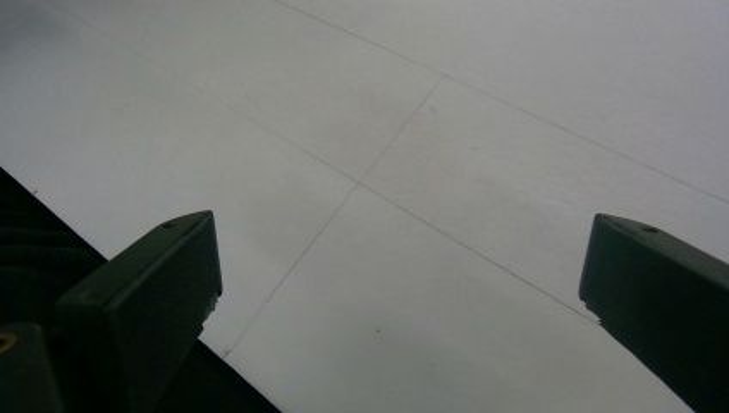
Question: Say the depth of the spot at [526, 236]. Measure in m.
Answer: ~0.187m.

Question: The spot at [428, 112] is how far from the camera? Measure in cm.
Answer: ~22.3cm.

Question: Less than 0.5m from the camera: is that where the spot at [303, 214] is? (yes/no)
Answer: Yes.

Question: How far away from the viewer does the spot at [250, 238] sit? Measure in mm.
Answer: ~197mm.

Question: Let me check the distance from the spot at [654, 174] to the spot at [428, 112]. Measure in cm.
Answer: ~12.5cm.

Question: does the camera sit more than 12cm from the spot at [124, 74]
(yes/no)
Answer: Yes.

